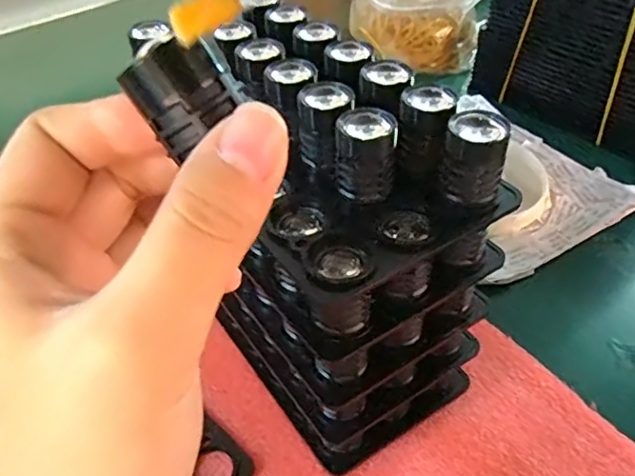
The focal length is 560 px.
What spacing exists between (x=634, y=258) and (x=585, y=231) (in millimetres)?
38

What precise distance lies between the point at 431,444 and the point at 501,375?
0.062 meters

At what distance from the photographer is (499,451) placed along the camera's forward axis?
28.9cm

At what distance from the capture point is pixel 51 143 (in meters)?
0.140

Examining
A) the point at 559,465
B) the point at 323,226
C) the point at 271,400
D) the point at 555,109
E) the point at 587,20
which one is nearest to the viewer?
the point at 323,226

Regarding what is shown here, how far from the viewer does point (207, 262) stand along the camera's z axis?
109 millimetres

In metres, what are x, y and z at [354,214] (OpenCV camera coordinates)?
(0.015, -0.009, 0.223)

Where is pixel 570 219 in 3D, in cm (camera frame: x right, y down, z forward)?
(19.5, -1.4, 43.0)

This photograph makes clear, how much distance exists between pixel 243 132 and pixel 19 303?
0.197ft

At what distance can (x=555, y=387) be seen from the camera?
31.4 cm

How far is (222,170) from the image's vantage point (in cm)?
11.2

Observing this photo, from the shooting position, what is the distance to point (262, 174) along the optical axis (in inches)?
4.58

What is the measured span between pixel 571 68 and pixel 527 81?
0.044 m

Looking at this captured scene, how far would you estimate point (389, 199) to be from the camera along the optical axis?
0.225 meters

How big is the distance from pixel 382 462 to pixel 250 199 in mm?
220

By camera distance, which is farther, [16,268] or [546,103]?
[546,103]

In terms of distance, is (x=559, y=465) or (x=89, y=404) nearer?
(x=89, y=404)

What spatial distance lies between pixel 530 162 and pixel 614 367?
18.3 centimetres

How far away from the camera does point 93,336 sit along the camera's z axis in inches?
4.20

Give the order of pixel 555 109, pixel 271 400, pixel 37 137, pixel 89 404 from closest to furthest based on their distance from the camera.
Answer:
pixel 89 404, pixel 37 137, pixel 271 400, pixel 555 109

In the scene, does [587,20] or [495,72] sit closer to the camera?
[587,20]

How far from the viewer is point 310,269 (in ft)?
0.678

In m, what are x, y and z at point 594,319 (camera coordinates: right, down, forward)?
(0.182, 0.054, 0.361)
